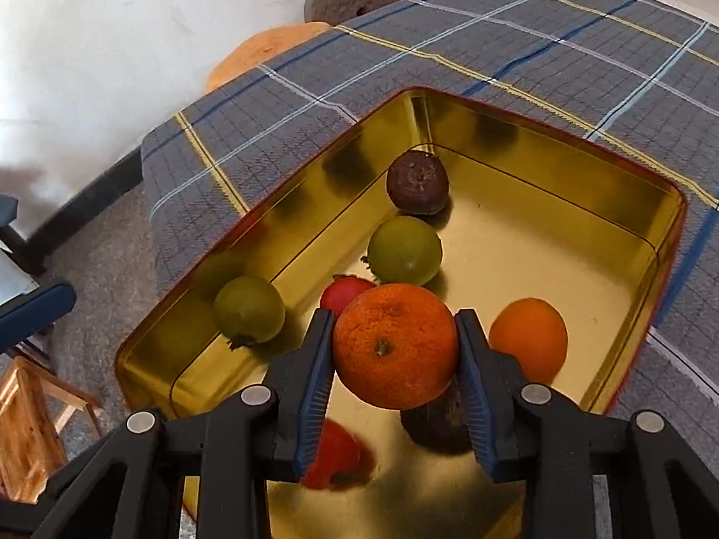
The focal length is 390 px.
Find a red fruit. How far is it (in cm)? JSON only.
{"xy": [340, 461], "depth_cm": 12.9}
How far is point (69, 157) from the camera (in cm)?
120.1
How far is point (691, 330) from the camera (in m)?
0.148
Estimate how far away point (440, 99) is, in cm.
22.2
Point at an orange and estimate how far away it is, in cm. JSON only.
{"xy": [528, 332], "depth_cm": 14.3}
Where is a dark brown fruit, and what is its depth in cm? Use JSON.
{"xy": [415, 182], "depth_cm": 21.4}
